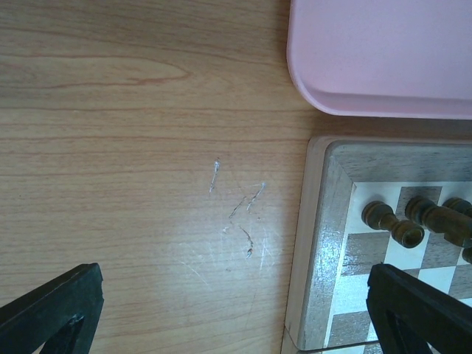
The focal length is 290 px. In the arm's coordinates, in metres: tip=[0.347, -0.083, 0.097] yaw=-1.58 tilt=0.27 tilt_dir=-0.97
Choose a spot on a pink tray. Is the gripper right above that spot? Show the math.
Pink tray: pixel (379, 58)
Where the gripper would land: (203, 197)
Offset right in the picture ≈ 0.105 m
Offset up in the picture ≈ 0.081 m
Picture right, in the arm's axes = (cos(yaw), sin(yaw)) = (cos(-1.58), sin(-1.58)) = (-0.009, -1.000)
Picture up, in the arm's axes = (-sin(yaw), cos(yaw)) = (1.000, -0.009)
Move = offset right × picture right + offset up × picture up = 0.105 × (-0.009, -1.000) + 0.081 × (1.000, -0.009) = (0.080, -0.106) m
Goal = tip + move = (0.347, -0.083) + (0.080, -0.106) = (0.427, -0.189) m
Distance to move = √(0.080² + (-0.106)²) = 0.133 m
Lined up (within 0.02 m)? 0.133 ≥ 0.02, so no
